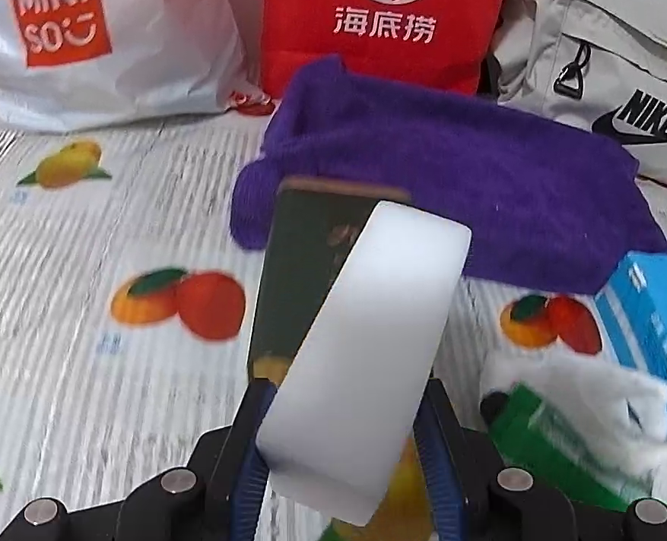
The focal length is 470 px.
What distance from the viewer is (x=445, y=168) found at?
0.40 m

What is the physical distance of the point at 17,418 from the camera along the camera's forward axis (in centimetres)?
20.3

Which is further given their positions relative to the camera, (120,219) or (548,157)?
(548,157)

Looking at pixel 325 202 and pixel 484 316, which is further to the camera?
pixel 484 316

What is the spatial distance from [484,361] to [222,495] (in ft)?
0.73

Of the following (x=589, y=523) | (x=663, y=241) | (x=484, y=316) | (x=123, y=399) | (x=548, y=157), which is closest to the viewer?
(x=589, y=523)

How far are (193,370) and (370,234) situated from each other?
6.24 inches

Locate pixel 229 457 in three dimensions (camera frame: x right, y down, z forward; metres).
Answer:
(-0.021, 0.037, 0.085)

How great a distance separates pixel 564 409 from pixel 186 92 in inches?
14.50

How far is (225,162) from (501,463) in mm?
334

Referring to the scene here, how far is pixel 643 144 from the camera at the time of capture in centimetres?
43.4

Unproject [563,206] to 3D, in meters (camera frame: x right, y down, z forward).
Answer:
(0.209, -0.059, 0.386)

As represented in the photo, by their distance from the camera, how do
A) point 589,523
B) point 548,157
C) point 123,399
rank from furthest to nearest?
point 548,157, point 123,399, point 589,523

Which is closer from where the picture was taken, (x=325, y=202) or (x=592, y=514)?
(x=592, y=514)

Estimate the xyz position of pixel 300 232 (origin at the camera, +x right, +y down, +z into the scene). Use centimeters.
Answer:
(-1.7, -1.9, 23.5)

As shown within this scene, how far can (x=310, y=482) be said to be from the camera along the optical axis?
0.306 ft

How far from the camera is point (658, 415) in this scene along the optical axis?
0.682 feet

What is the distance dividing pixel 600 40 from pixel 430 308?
0.45m

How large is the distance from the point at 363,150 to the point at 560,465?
288mm

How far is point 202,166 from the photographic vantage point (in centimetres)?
36.1

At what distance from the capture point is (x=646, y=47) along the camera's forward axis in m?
0.39

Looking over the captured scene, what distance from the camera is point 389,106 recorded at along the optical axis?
43.3cm

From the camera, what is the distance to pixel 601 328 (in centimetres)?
30.0
